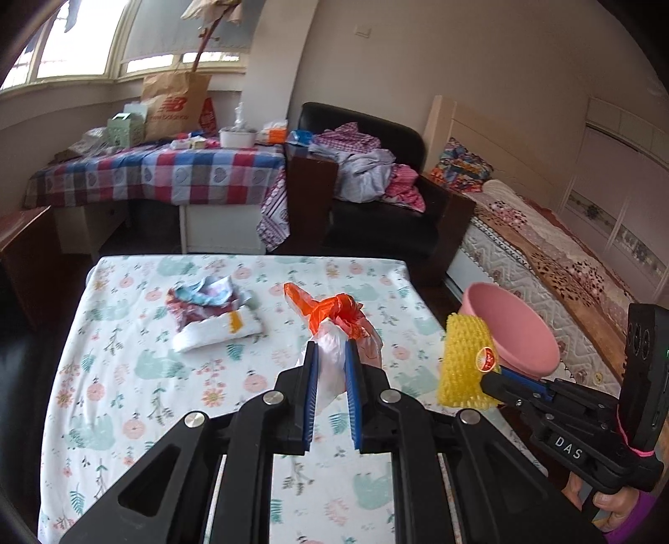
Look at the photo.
By my estimate, pixel 309,93 is one thousand two hundred twenty millimetres from the camera.
When pixel 348,343 and pixel 445,239 are compared by distance to the camera, the closer is pixel 348,343.
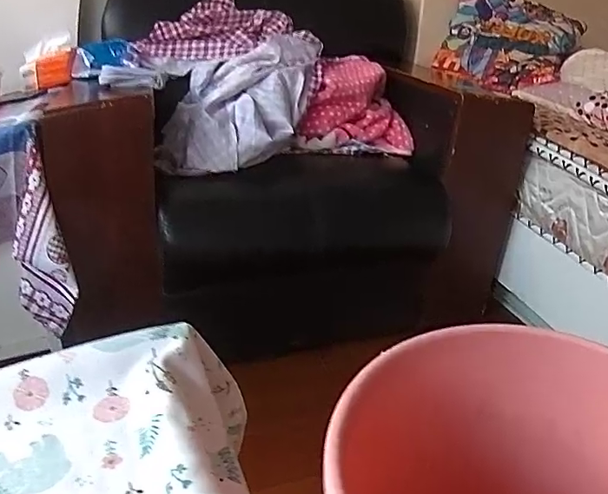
By my estimate, pixel 45,195 is seven hundred eighty-seven millimetres from the camera.
When pixel 255,266 and pixel 74,389 are compared by distance to the camera, the closer is pixel 74,389.
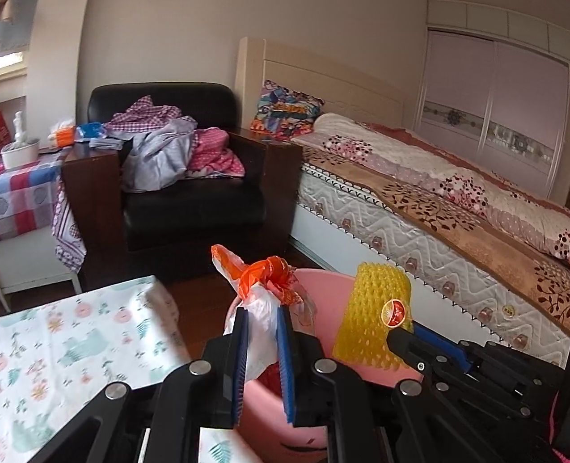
By my estimate, pixel 52,385 is one hundred sixty-nine millimetres from the camera.
When pixel 249,87 and pixel 116,249 are compared by distance to the camera, the closer is pixel 116,249.
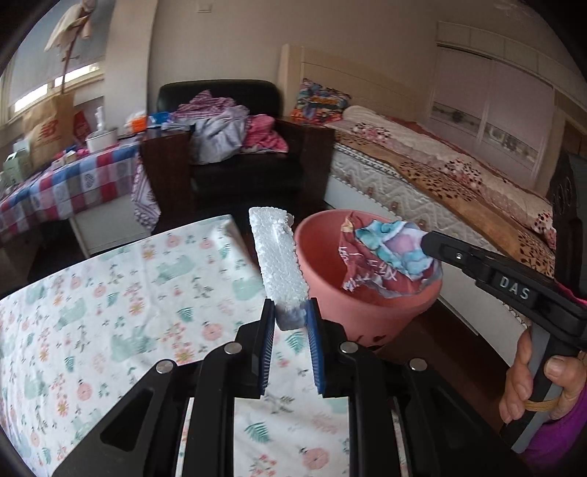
By my estimate, pixel 266,441 is one hundred thirty-nine millimetres from the camera.
When pixel 245,87 and pixel 412,315 are compared by distance to the camera, the closer is pixel 412,315.
